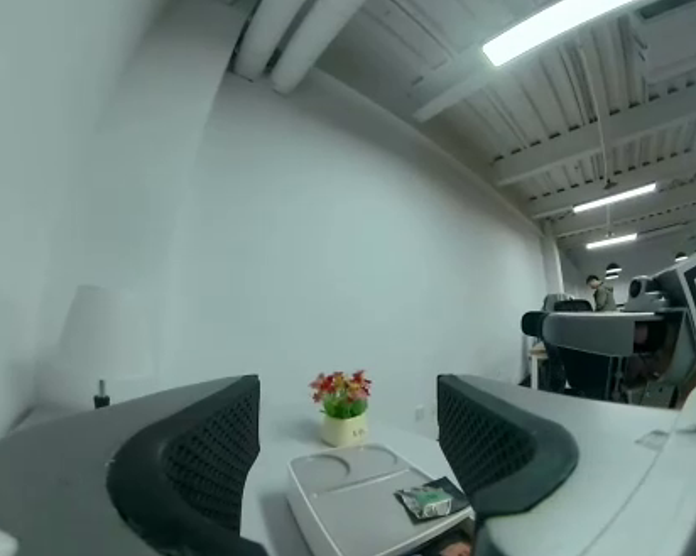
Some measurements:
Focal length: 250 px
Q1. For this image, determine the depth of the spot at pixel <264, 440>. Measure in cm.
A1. 61.8 cm

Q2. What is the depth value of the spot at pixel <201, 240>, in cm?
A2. 97.6 cm

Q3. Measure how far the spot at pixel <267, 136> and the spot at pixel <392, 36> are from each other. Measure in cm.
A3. 120.3 cm

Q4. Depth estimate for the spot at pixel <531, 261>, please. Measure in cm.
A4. 346.6 cm

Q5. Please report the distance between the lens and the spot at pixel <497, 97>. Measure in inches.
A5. 68.9 in

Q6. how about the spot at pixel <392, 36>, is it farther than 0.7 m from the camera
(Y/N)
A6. Y

